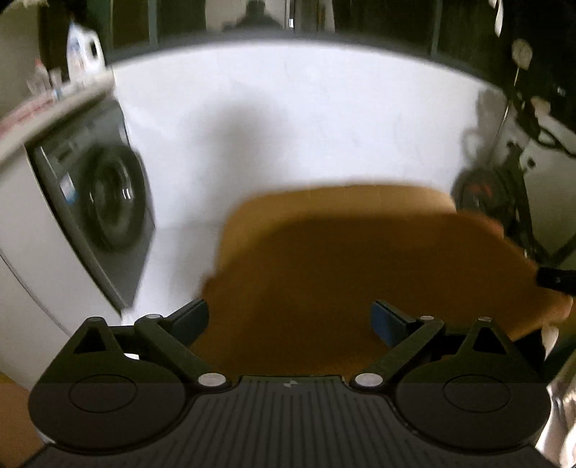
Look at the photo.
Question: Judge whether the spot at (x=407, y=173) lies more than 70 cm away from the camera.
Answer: Yes.

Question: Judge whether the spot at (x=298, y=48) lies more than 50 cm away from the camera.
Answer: Yes.

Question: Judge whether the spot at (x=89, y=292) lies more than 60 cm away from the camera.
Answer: Yes.

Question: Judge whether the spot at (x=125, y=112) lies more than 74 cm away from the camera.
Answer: Yes.

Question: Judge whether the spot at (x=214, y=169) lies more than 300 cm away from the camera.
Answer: No.

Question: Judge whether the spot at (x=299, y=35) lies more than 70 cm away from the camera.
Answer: Yes.

